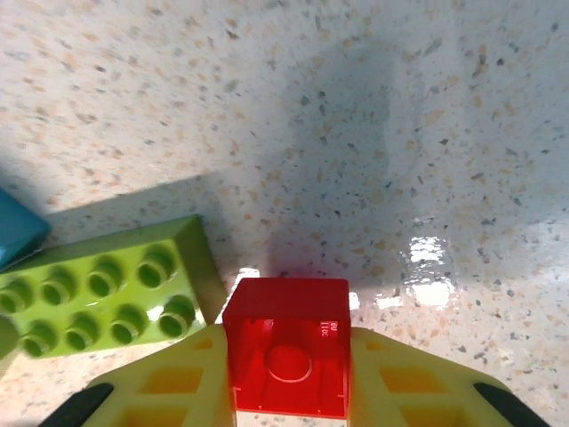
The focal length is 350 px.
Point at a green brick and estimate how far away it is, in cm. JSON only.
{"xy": [143, 285], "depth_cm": 9.3}
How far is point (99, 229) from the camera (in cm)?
11.7
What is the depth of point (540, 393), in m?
0.114
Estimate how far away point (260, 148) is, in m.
0.101
